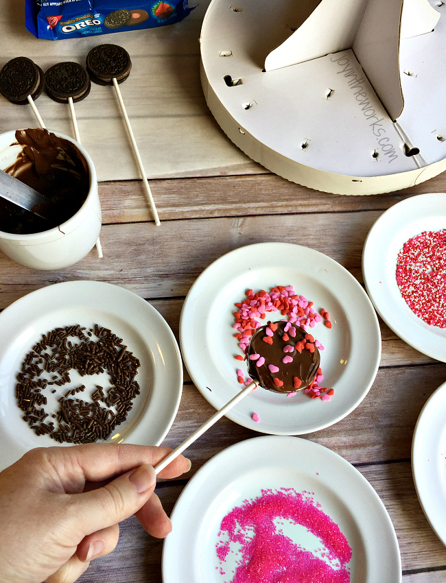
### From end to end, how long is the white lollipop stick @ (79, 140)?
151mm

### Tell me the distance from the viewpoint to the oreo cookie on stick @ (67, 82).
570mm

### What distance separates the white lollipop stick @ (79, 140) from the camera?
571mm

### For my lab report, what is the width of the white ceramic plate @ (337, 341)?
171mm

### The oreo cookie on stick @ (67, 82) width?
42mm

